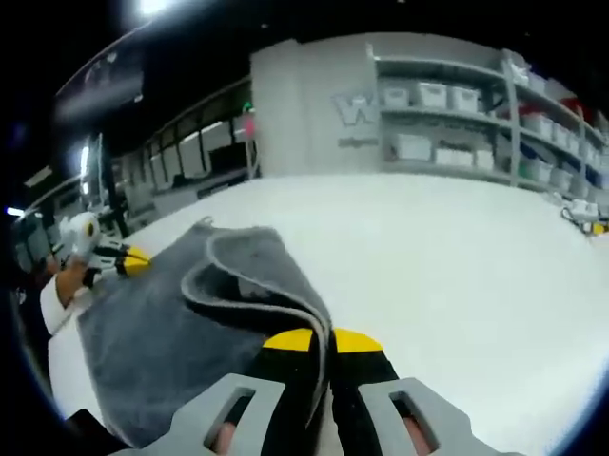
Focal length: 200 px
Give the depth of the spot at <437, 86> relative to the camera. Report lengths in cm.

Looks like 120.4 centimeters.

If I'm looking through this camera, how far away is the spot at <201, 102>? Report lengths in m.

About 3.018 meters.

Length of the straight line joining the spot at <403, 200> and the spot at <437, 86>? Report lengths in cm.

I get 171.7 centimeters.

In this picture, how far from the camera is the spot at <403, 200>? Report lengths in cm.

I'd say 44.6 centimeters.

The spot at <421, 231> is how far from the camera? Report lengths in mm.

296 millimeters from the camera.

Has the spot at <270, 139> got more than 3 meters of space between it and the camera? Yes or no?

No

